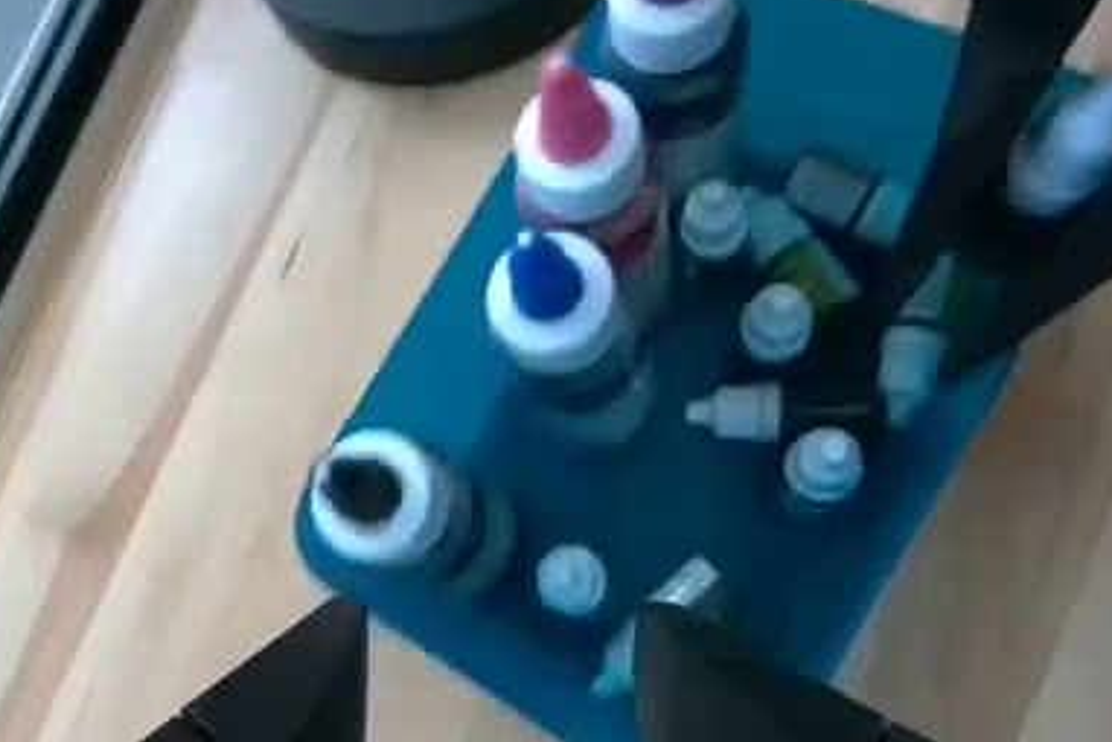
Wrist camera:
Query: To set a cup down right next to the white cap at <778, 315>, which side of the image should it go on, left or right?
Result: right
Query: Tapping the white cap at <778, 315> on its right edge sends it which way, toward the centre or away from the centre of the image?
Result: toward the centre
